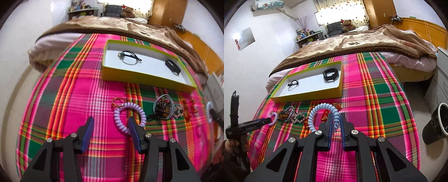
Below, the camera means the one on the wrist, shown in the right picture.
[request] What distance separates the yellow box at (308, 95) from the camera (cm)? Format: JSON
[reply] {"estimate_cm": 22.1}
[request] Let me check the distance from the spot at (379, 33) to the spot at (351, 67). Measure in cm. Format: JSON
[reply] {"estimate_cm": 138.3}
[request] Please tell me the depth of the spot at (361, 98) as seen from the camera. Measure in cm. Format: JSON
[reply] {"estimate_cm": 19.6}
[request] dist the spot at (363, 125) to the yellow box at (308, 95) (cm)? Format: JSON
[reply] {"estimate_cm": 15.4}
